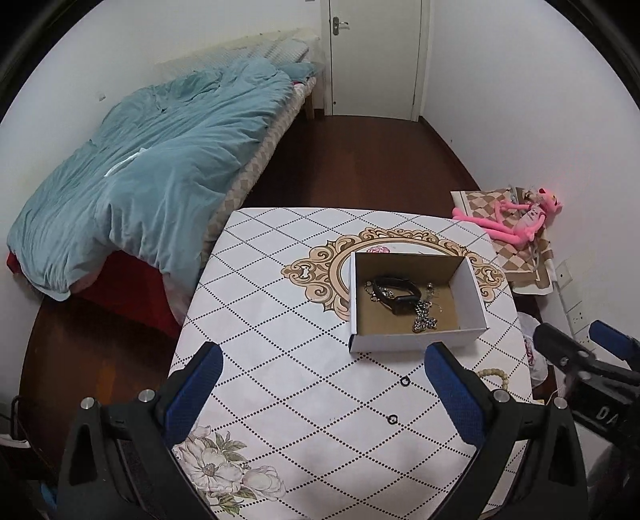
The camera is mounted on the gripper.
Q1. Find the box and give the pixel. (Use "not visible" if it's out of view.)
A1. (416, 340)

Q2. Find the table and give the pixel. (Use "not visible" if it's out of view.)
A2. (280, 380)

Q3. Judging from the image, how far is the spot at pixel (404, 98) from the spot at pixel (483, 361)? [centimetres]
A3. 240.2

